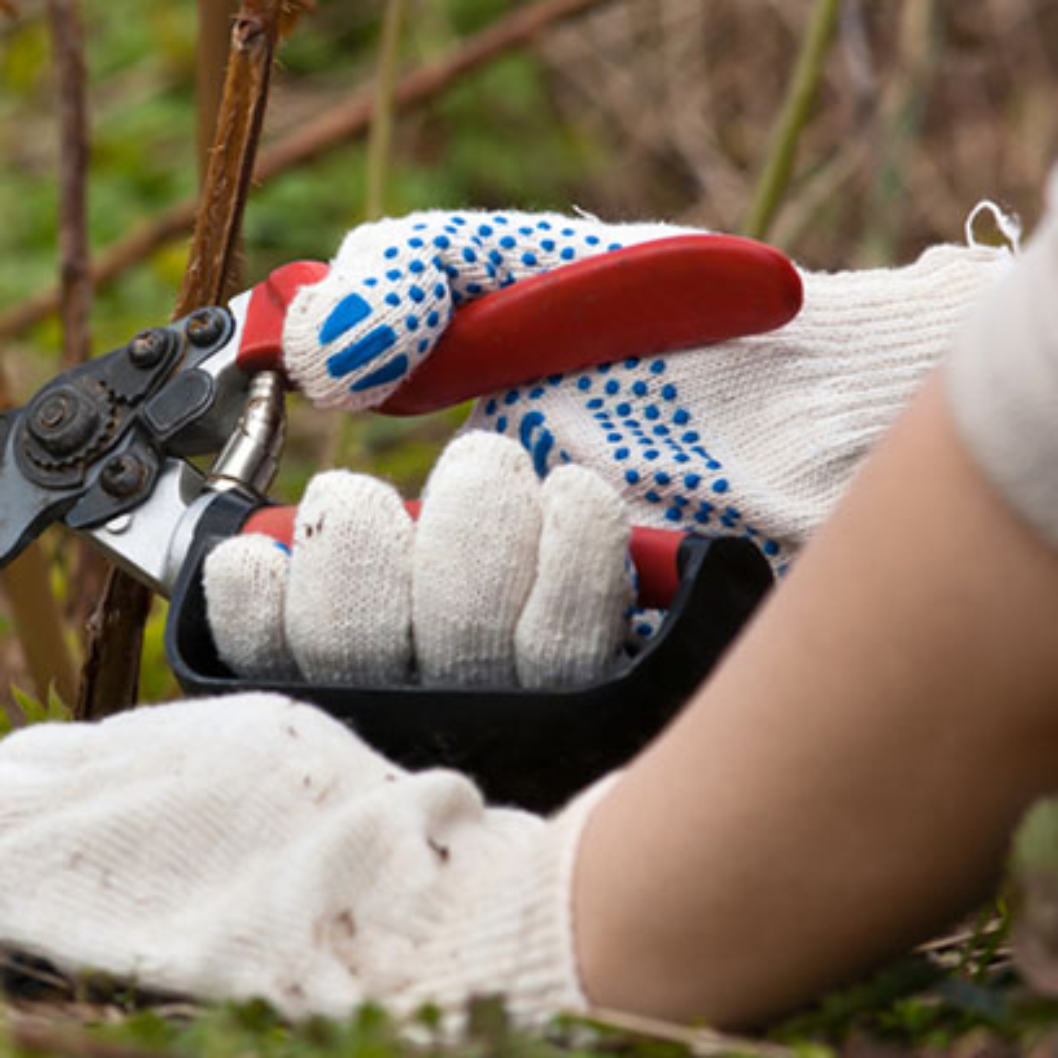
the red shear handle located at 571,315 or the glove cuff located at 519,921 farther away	red shear handle
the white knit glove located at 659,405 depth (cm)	58
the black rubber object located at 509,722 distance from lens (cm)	53
